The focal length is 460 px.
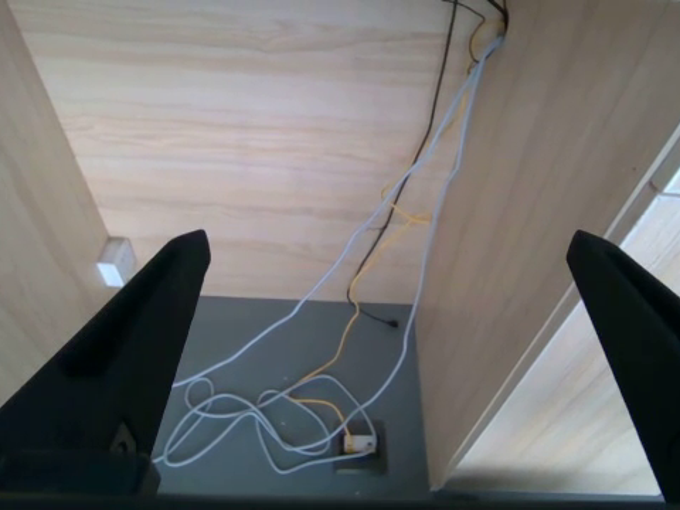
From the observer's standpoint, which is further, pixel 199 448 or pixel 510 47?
pixel 199 448

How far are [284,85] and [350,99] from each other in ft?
0.374

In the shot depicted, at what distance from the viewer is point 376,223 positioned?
103.3cm

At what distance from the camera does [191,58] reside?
0.801m

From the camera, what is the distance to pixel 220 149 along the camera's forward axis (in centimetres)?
92.1

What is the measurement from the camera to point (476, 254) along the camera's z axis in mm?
763

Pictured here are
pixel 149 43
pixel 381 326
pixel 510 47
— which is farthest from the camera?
pixel 381 326

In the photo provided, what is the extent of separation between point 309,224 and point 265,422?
16.98 inches

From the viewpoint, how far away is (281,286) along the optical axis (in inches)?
47.30

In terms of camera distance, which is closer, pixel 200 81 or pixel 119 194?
pixel 200 81

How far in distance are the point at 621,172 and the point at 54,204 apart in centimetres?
88.4

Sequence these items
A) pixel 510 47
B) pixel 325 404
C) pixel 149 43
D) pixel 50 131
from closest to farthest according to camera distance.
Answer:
pixel 510 47 < pixel 149 43 < pixel 50 131 < pixel 325 404

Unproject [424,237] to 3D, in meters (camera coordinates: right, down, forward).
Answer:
(0.185, -0.036, 1.053)

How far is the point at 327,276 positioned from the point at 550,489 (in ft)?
2.059

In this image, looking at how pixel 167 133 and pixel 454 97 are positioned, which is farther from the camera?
pixel 167 133

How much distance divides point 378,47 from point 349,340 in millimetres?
656

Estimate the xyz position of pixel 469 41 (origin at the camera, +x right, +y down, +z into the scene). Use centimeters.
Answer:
(19.8, -32.3, 74.0)

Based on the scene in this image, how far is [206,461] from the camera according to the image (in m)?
0.994

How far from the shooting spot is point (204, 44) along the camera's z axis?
2.573ft

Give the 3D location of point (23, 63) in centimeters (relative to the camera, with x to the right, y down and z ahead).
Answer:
(-49.5, -30.0, 79.4)

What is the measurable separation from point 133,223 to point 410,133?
0.620 m

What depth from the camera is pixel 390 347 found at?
1143 millimetres

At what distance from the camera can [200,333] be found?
1.170 m
